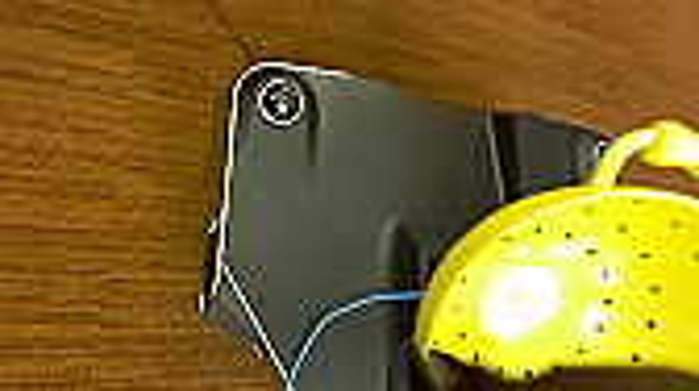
Give me the depth of pixel (43, 39). (Unit: millimetres)
643 mm
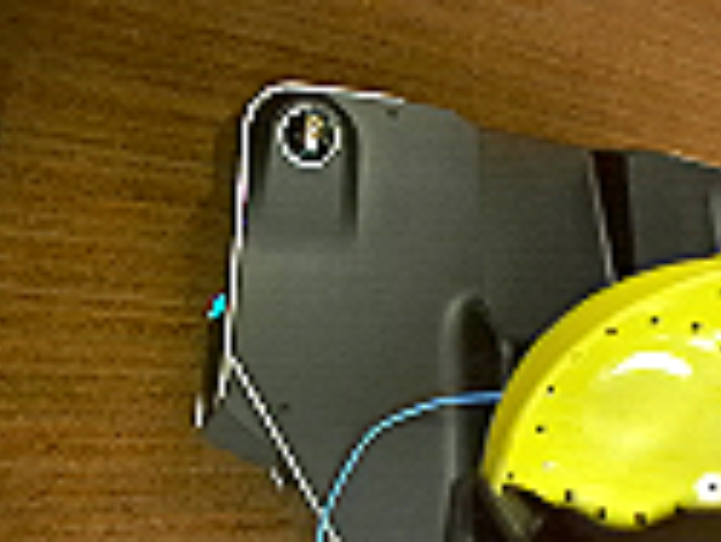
Give me the depth of pixel (256, 383). (Unit: millimetres)
418 mm
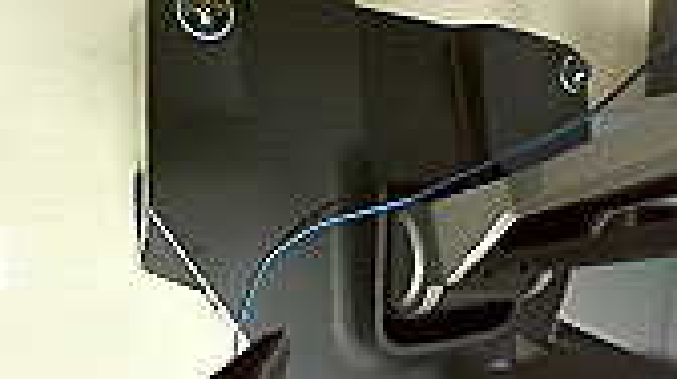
Give me the depth of pixel (195, 256). (Unit: millimetres)
351 mm
